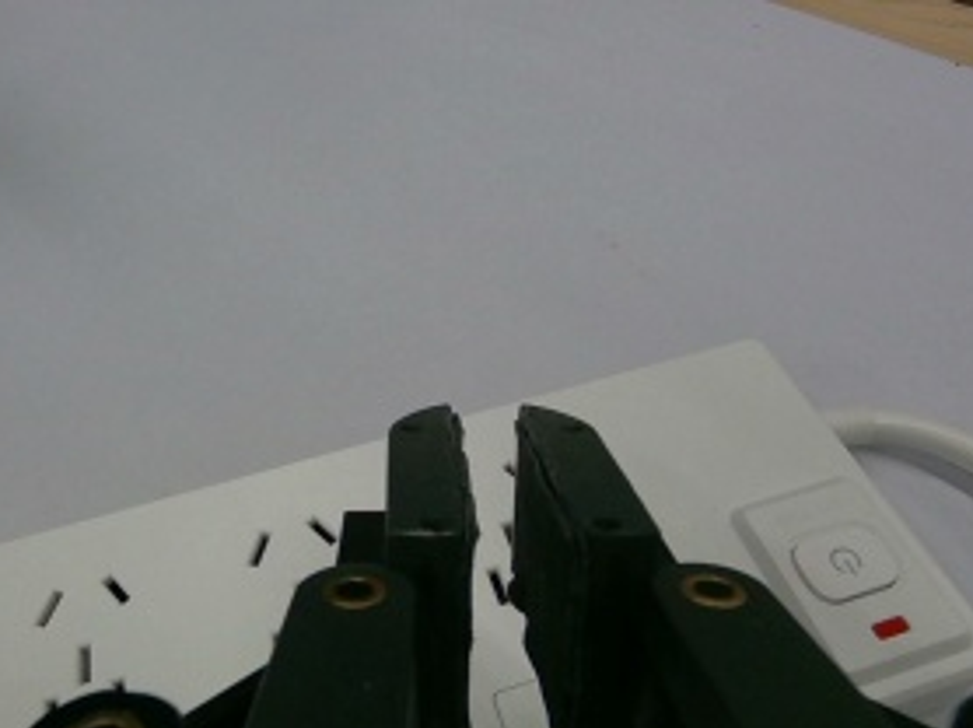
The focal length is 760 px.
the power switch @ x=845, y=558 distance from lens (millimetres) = 145
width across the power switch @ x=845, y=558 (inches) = 0.5
